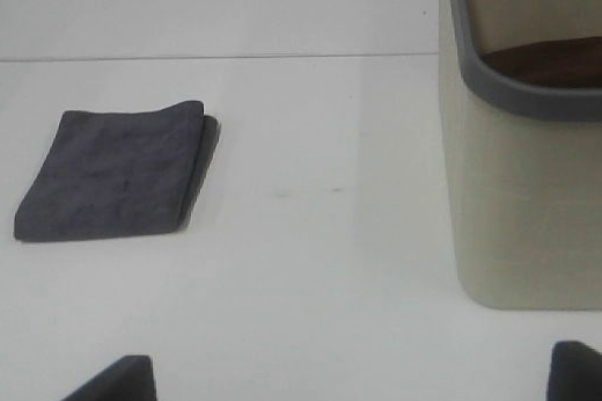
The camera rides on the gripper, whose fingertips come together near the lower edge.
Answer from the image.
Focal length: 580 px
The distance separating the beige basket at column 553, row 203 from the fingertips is 25.9 centimeters.
